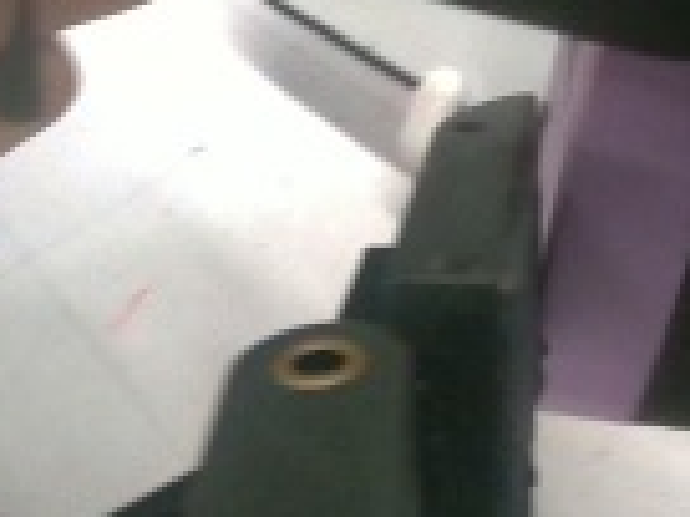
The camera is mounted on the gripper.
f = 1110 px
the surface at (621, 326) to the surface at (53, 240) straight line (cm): 23.5
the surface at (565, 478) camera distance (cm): 20.3
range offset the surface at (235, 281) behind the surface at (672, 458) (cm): 7.5
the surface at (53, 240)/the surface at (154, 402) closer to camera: surface at (154, 402)
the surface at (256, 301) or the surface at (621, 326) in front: surface at (621, 326)
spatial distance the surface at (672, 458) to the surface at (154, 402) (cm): 11.2
